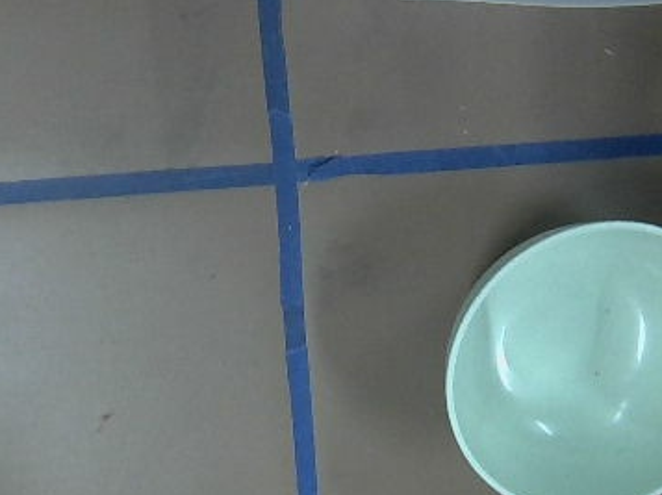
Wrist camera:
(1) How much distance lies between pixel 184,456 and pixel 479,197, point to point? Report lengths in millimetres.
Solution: About 189 millimetres, straight-line.
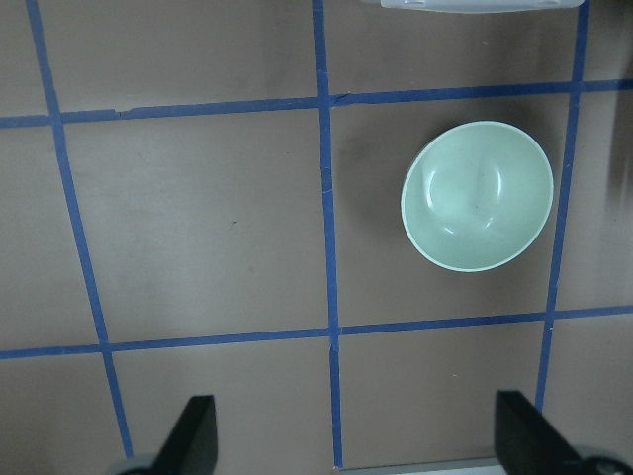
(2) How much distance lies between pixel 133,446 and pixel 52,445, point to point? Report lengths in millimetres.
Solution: About 92 millimetres, straight-line.
